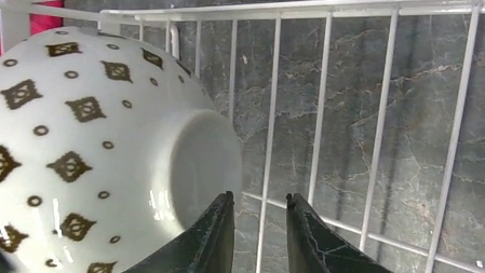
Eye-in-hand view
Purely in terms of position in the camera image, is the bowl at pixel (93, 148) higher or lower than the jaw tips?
higher
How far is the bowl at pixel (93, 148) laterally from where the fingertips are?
left: 4.9 centimeters
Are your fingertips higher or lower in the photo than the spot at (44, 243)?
higher
